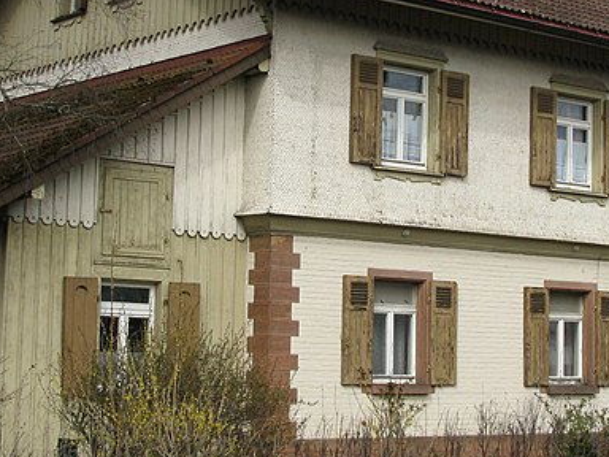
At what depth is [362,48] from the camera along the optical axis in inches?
718

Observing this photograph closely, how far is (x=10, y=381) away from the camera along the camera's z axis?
630 inches

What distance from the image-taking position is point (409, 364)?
18.8 meters

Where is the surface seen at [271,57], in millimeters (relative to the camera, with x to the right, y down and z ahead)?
(-384, -2011, 17376)

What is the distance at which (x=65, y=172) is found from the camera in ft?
52.8

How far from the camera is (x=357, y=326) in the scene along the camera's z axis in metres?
18.1

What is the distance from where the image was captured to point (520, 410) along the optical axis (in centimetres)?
1964

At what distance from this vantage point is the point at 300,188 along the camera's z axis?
17607 millimetres

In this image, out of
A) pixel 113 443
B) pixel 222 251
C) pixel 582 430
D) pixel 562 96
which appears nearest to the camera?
pixel 113 443

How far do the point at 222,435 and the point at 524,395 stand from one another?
29.5ft

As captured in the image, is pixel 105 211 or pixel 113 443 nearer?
pixel 113 443

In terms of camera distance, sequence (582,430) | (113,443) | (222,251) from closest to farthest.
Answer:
1. (113,443)
2. (582,430)
3. (222,251)

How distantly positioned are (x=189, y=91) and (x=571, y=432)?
18.8ft

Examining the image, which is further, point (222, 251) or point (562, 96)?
point (562, 96)

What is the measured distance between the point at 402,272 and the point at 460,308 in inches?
44.8

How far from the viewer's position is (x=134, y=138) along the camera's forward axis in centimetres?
1675

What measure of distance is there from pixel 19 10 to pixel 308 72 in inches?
283

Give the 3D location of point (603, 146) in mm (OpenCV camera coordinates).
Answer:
(4307, -1176, 21208)

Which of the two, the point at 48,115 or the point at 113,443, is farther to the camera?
the point at 48,115

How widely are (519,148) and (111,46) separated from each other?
582 cm

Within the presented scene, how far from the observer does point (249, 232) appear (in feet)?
58.3

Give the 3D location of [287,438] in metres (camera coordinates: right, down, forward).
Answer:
(-0.15, 1.84, 13.08)

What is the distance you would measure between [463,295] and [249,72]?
14.0 ft
